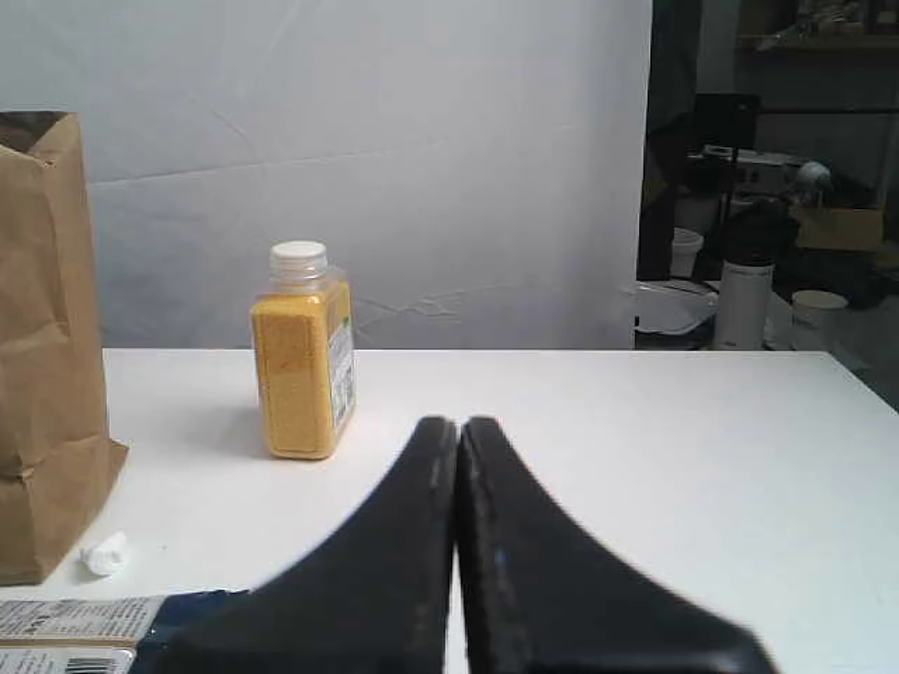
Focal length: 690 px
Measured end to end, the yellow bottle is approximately 165 mm.
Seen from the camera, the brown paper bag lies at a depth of 426 mm.
